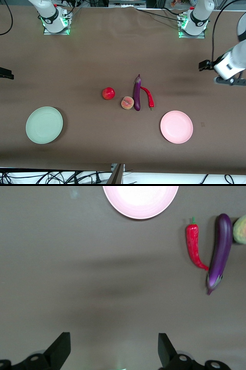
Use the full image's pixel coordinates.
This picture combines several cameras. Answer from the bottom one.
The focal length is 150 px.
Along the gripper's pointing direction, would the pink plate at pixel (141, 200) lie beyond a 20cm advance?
Yep.
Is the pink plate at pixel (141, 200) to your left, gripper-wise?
Nope.
